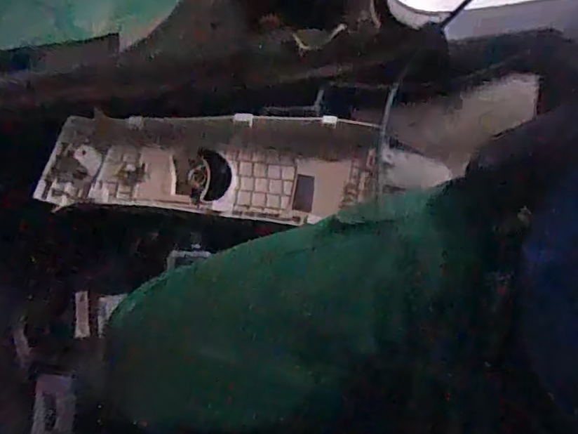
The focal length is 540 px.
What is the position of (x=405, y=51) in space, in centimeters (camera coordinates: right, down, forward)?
(16.3, -23.3, 75.6)

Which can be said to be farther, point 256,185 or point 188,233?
point 256,185

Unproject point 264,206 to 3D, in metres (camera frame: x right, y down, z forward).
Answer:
(-0.033, -0.014, 0.727)

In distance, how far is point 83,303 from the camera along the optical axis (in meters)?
0.682

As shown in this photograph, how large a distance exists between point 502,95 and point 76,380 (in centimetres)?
69.6

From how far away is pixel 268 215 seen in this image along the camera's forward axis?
72.3 centimetres

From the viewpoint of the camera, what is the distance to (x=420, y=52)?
2.469 ft

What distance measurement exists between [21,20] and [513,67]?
1.031 m

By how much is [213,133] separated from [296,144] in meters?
0.116

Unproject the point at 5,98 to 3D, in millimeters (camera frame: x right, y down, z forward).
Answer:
(-383, -160, 727)

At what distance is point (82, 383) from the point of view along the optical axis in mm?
679

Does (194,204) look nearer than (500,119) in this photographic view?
Yes

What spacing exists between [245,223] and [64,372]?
0.298 m

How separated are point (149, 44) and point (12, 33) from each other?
0.650 m

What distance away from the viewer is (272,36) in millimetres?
710

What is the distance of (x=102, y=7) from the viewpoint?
121.6 centimetres

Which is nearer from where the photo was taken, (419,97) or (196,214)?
(196,214)

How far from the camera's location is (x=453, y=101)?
0.784 metres

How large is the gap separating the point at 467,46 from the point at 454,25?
34mm

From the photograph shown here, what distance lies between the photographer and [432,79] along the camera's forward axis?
77.0 cm

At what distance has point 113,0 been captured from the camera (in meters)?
1.210
